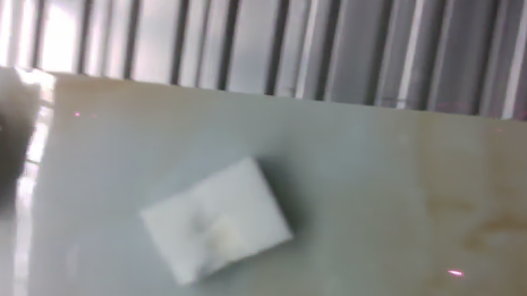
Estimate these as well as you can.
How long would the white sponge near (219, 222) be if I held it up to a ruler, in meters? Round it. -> 0.10 meters end to end.
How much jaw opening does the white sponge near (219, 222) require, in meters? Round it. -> 0.07 meters or so.
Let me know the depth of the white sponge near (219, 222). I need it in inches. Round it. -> About 16 inches.
